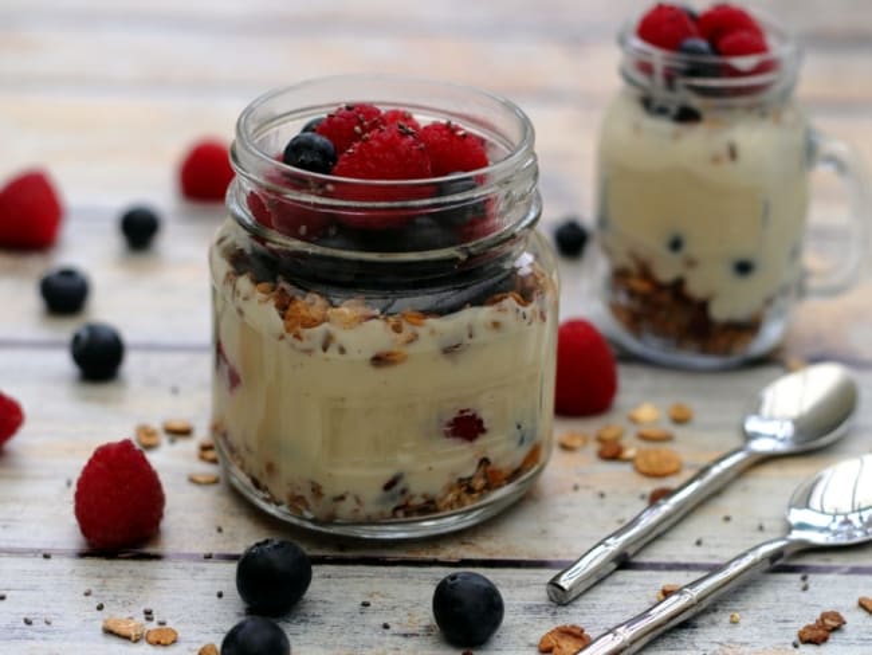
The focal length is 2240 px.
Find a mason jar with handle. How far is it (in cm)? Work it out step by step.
Position in the image: (713, 203)
Opposite edges: (707, 367), (758, 15)
Apparent size = √((758 − 707)² + (367 − 15)²) = 356 px
Physical size ≈ 8.7 cm
Depth = focal length × physical size / apparent size = 2240 × 8.7 / 356 = 54.7 cm
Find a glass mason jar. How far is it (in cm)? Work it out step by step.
Position in the image: (383, 322)
Opposite edges: (378, 77), (387, 536)
Apparent size = √((387 − 378)² + (536 − 77)²) = 459 px
Physical size ≈ 9.6 cm
Depth = focal length × physical size / apparent size = 2240 × 9.6 / 459 = 46.8 cm
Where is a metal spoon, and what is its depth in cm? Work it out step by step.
Position in the image: (765, 434)
Opposite edges: (550, 597), (851, 377)
Apparent size = √((851 − 550)² + (597 − 377)²) = 373 px
Physical size ≈ 8.7 cm
Depth = focal length × physical size / apparent size = 2240 × 8.7 / 373 = 52.2 cm
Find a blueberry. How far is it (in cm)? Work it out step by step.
Position in the image: (273, 576)
Opposite edges: (246, 603), (301, 548)
Apparent size = √((301 − 246)² + (603 − 548)²) = 78 px
Physical size ≈ 1.6 cm
Depth = focal length × physical size / apparent size = 2240 × 1.6 / 78 = 45.9 cm
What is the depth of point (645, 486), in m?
0.51
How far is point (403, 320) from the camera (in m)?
0.46
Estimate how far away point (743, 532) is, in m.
0.49
